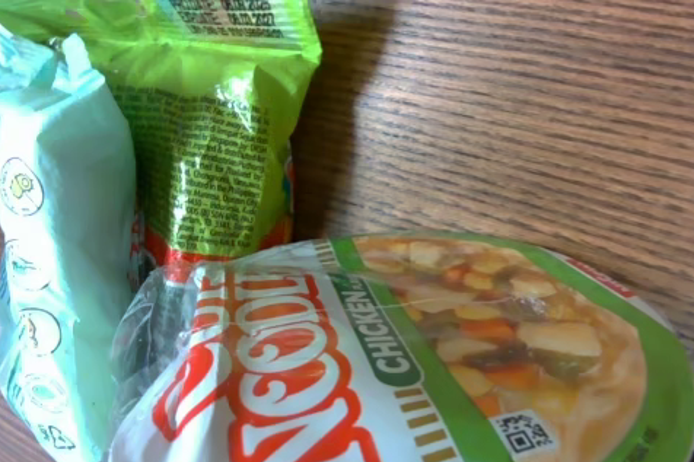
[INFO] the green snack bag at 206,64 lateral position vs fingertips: 51 millimetres left
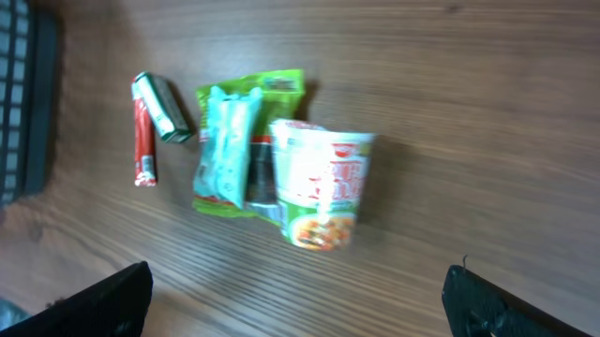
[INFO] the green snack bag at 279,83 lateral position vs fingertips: 21 millimetres left
